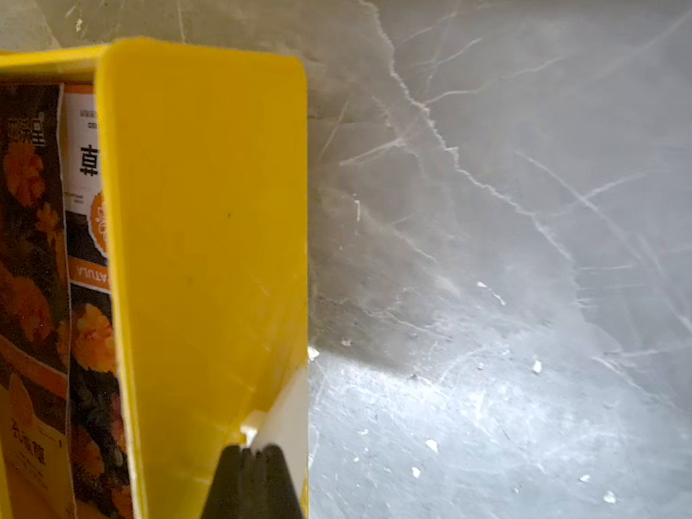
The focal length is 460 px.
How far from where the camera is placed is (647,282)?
0.618 ft

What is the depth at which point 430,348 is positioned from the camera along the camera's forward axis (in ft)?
0.728

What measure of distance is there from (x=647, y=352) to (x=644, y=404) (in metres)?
0.019

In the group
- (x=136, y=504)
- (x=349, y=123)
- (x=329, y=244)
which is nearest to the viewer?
(x=136, y=504)

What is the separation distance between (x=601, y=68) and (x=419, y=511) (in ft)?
0.639

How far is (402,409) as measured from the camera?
0.773 feet

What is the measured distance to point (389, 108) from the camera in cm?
19.5

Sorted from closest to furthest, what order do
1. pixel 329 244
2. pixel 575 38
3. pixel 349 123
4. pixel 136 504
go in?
pixel 136 504
pixel 575 38
pixel 349 123
pixel 329 244

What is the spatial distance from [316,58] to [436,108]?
0.054 metres

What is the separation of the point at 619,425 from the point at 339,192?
13.1 centimetres

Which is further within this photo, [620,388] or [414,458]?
[414,458]

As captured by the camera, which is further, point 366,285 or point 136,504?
point 366,285

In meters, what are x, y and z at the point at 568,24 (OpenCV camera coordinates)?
(0.072, -0.075, 0.170)

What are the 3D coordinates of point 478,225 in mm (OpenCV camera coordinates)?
(49, -14, 199)

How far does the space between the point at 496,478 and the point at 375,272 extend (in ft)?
0.315

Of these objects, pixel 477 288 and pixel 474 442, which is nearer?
pixel 477 288

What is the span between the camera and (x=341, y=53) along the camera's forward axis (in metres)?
0.193

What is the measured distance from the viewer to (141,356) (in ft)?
0.267

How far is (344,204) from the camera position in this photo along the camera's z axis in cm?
21.4

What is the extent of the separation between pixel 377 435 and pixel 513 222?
0.116 m

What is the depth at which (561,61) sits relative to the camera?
0.570ft

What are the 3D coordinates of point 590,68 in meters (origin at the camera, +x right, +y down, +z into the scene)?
(0.079, -0.061, 0.172)

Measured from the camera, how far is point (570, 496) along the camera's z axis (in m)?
0.222
